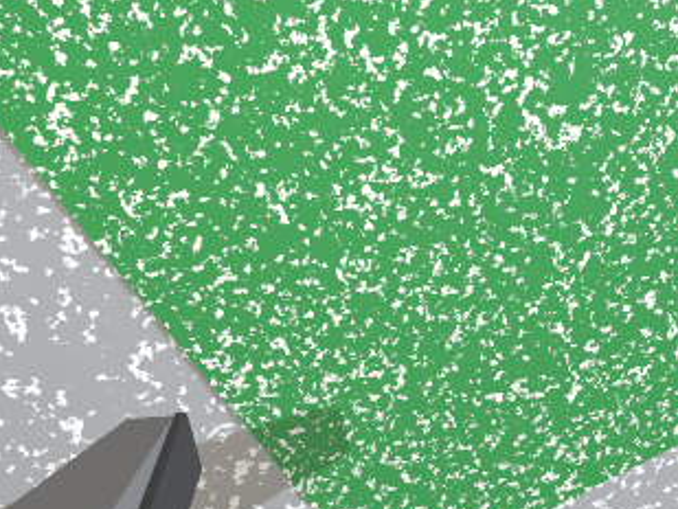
Operator: Which is nearer to the camera, would you say: pixel (104, 178) or pixel (503, 347)?
Robot: Pixel (104, 178), it seems.
Operator: Pixel (279, 170) and pixel (104, 178): distance? [cm]
Robot: 2.7 centimeters or so.
Operator: Is it more than 20 centimeters from the camera to pixel (104, 376)? Write 1 for yes and 0 for no.
Robot: 0
Operator: In three-dimensional space, how far apart are pixel (104, 376) and pixel (404, 95)? [cm]
Robot: Roughly 7.2 centimeters.
Operator: what depth is pixel (404, 95) at
[cm]
Robot: Roughly 12.1 centimeters from the viewpoint.
Operator: How far from the camera would you say pixel (481, 314) is? [cm]
Robot: Roughly 13.9 centimeters.
